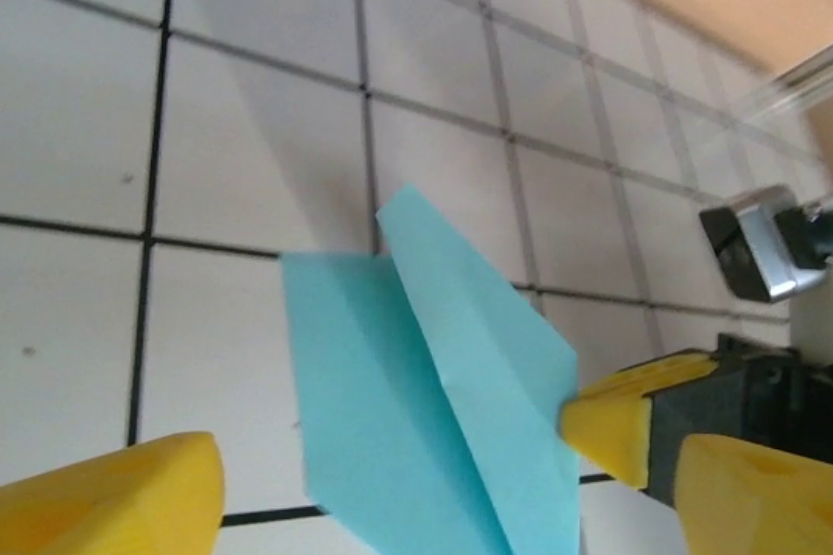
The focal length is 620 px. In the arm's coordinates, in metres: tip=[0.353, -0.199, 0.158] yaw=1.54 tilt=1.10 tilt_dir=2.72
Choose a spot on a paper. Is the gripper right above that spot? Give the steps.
Paper: pixel (463, 386)
Spot straight below the gripper: (174, 525)
Offset right in the image ≈ 0.091 m
Offset up in the image ≈ 0.053 m
Image right, in the arm's axes = (cos(yaw), sin(yaw)) = (cos(1.54), sin(1.54)) = (0.031, 1.000)
Image up, in the arm's axes = (-sin(yaw), cos(yaw)) = (-1.000, 0.031)
Move = offset right × image right + offset up × image up = 0.091 × (0.031, 1.000) + 0.053 × (-1.000, 0.031) = (-0.050, 0.093) m
New position = tip + move = (0.353, -0.199) + (-0.050, 0.093) = (0.303, -0.106) m
Distance to move = √((-0.050)² + 0.093²) = 0.106 m
Lined up (within 0.02 m)? 0.106 ≥ 0.02, so no
